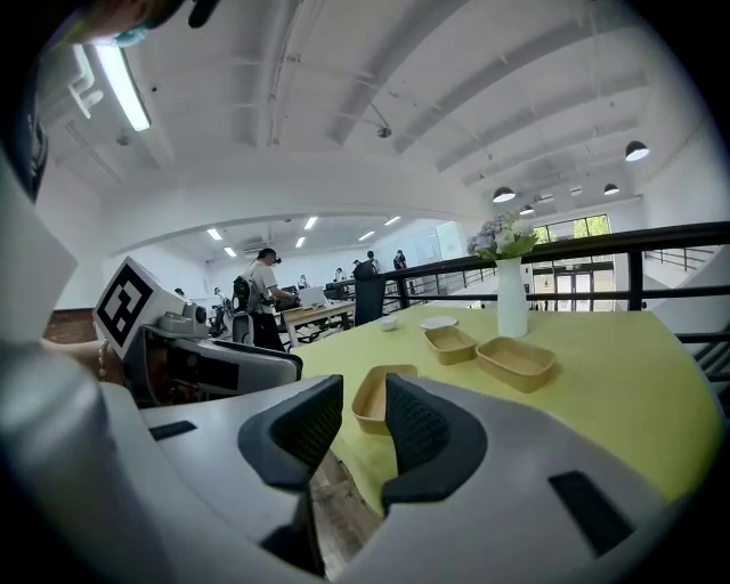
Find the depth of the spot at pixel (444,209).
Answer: 403.0 cm
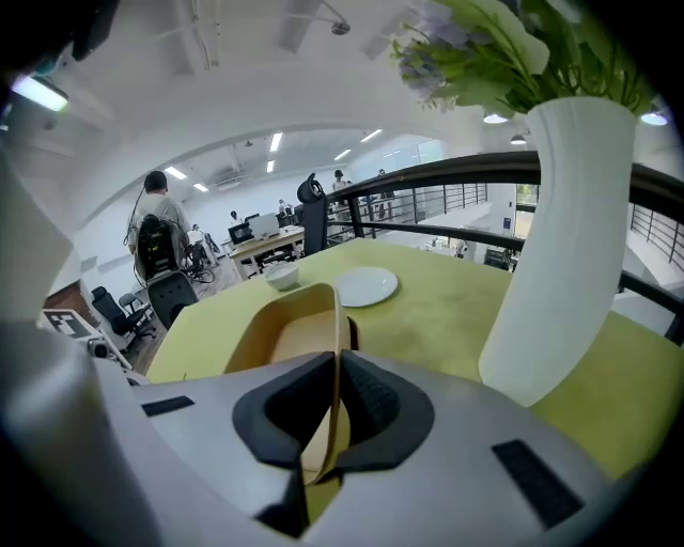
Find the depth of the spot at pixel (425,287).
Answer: 29.0 cm
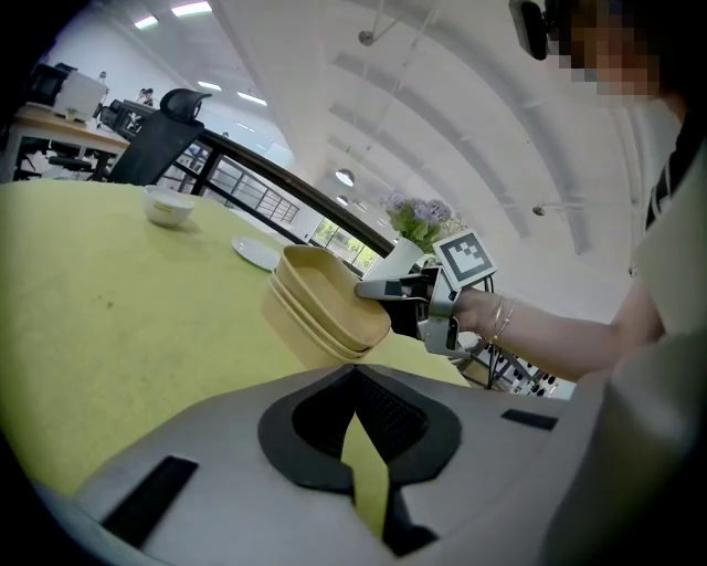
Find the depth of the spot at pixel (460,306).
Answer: 19.3 cm
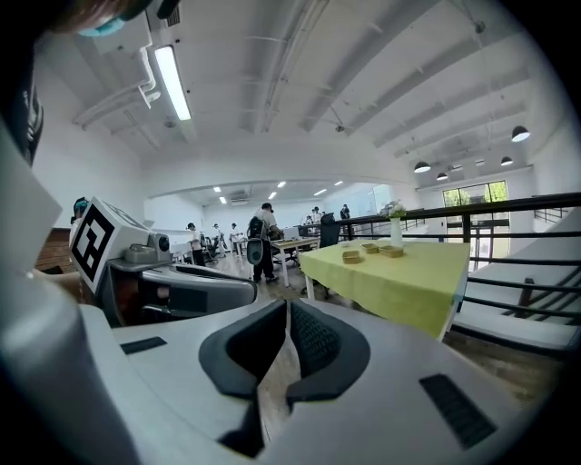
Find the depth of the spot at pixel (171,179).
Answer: 217.2 cm
